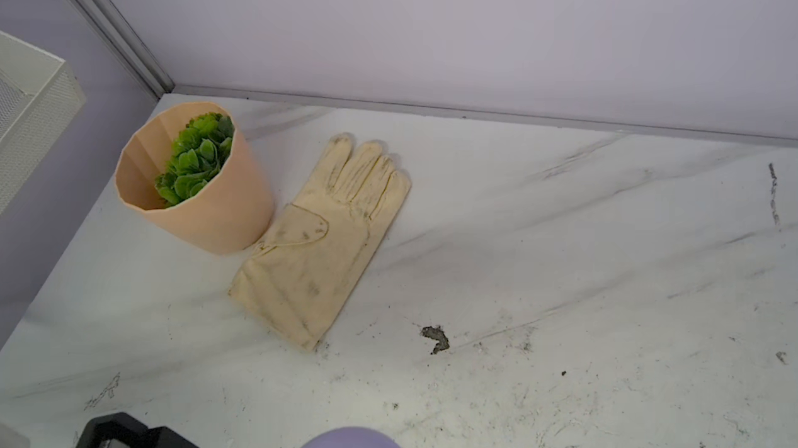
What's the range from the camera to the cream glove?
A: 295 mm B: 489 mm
B
